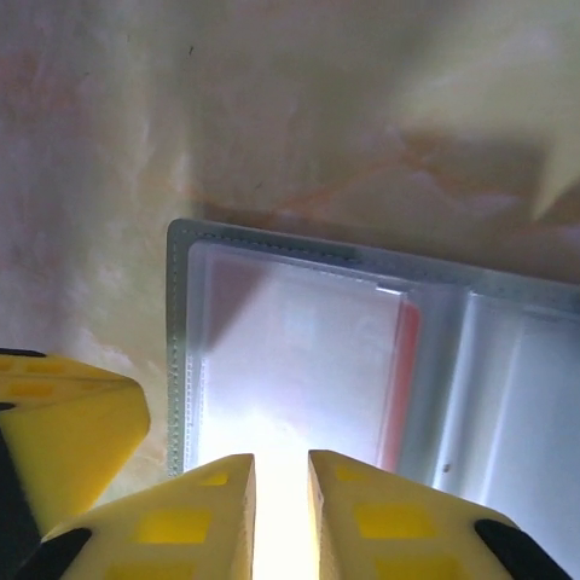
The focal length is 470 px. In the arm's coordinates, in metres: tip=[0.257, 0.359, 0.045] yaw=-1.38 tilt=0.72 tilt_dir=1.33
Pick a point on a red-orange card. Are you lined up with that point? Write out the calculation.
Red-orange card: at (404, 381)
Spot straight below the gripper: (335, 437)
Error right in the picture ≈ 0.017 m
Error up in the picture ≈ 0.017 m
Picture right, in the arm's axes = (cos(yaw), sin(yaw)) = (cos(-1.38), sin(-1.38)) = (0.190, -0.982)
Picture up, in the arm's axes = (-sin(yaw), cos(yaw)) = (0.982, 0.190)
Move = error right * picture right + error up * picture up = 0.017 * (0.190, -0.982) + 0.017 * (0.982, 0.190) = (0.020, -0.013) m
Goal = tip + move = (0.257, 0.359) + (0.020, -0.013) = (0.277, 0.346) m
Distance to move = sqrt(0.020^2 + (-0.013)^2) = 0.024 m
Lined up (within 0.02 m)? 0.024 >= 0.02, so no
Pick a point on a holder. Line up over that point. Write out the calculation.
Holder: at (366, 351)
Spot straight below the gripper: (335, 437)
Error right in the picture ≈ 0.008 m
Error up in the picture ≈ 0.022 m
Picture right, in the arm's axes = (cos(yaw), sin(yaw)) = (cos(-1.38), sin(-1.38)) = (0.190, -0.982)
Picture up, in the arm's axes = (-sin(yaw), cos(yaw)) = (0.982, 0.190)
Move = error right * picture right + error up * picture up = 0.008 * (0.190, -0.982) + 0.022 * (0.982, 0.190) = (0.023, -0.004) m
Goal = tip + move = (0.257, 0.359) + (0.023, -0.004) = (0.280, 0.355) m
Distance to move = sqrt(0.023^2 + (-0.004)^2) = 0.023 m
Lined up before the move (within 0.02 m)? 0.023 >= 0.02, so no
